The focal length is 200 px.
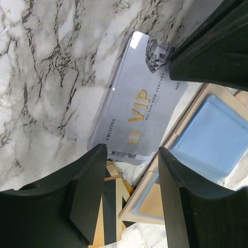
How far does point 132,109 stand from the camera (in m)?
0.154

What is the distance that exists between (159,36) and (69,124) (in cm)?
9.2

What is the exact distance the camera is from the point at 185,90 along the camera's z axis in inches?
6.59

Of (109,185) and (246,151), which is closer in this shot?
(109,185)

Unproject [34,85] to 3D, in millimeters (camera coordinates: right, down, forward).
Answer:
(-57, -25, 134)

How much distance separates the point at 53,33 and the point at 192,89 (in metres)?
0.116

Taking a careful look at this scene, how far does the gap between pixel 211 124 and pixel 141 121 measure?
0.233ft

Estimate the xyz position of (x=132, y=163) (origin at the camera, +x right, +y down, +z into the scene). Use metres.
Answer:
(0.007, 0.036, 0.183)

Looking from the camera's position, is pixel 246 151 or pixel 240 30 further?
pixel 246 151

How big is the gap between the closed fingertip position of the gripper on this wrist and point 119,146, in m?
0.018

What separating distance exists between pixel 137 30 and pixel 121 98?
48mm

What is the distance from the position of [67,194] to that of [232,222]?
0.056 m

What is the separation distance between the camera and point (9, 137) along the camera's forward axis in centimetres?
14.2

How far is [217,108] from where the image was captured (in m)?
0.177

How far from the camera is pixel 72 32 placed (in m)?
0.128

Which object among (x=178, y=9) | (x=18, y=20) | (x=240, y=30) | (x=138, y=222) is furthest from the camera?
(x=138, y=222)

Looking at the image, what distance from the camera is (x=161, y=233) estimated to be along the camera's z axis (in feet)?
0.801

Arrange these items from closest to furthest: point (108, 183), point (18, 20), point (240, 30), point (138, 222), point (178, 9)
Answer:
point (240, 30)
point (18, 20)
point (178, 9)
point (108, 183)
point (138, 222)

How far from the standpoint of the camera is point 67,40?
12.9cm

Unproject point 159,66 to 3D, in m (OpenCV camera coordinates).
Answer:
(0.026, -0.042, 0.147)

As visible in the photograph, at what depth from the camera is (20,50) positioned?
124 mm

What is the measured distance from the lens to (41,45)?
0.126 meters

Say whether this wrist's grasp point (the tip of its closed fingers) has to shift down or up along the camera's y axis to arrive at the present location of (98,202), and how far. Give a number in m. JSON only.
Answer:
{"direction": "down", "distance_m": 0.028}

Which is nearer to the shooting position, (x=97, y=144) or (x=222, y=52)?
(x=222, y=52)

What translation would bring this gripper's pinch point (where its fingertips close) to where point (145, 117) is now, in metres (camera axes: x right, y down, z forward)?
(0.012, -0.026, 0.012)

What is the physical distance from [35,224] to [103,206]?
13.8cm

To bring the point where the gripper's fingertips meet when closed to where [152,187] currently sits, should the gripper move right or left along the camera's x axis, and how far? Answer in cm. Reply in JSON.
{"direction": "right", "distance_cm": 2.2}
